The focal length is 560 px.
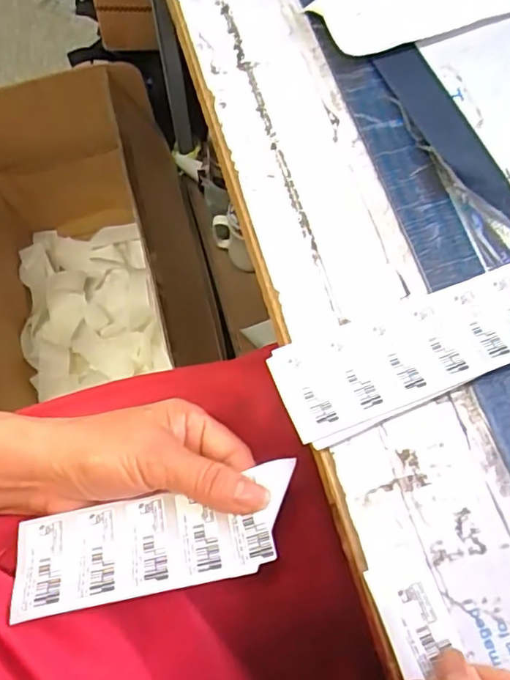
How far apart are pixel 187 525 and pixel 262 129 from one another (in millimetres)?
261

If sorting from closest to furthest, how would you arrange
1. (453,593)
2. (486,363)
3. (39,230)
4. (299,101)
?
1. (453,593)
2. (486,363)
3. (299,101)
4. (39,230)

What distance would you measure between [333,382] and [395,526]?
80 millimetres

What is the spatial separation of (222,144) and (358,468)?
0.758 feet

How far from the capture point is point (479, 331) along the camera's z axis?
312 mm

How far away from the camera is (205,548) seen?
0.907ft

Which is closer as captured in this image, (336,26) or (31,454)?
(31,454)

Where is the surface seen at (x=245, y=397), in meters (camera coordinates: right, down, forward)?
(-0.006, 0.040, 0.388)

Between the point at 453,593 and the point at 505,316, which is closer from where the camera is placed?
the point at 453,593

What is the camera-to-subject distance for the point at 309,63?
16.02 inches

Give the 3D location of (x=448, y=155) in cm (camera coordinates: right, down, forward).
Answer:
(12.7, -12.0, 36.6)

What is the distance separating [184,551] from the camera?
0.28 metres

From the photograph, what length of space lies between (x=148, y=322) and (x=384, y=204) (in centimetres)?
74.8

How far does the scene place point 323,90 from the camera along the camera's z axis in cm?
39.2

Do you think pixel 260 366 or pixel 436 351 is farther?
pixel 260 366

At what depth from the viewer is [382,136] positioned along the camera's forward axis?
379 mm

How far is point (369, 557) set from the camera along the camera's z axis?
0.919 ft

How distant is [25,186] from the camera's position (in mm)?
1056

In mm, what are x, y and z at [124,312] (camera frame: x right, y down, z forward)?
(-252, -52, 1086)

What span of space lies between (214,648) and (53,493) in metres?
0.13

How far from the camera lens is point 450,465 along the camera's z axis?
0.30 m

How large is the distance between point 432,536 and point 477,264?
164 millimetres

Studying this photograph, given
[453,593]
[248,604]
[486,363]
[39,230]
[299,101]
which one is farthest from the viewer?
[39,230]
